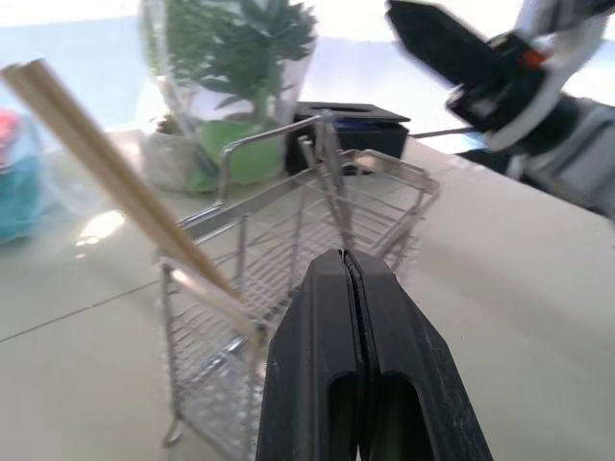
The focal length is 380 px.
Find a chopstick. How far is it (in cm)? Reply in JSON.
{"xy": [33, 81], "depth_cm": 14.1}
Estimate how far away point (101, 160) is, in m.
0.155
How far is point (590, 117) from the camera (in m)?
0.239
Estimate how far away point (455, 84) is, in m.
0.248
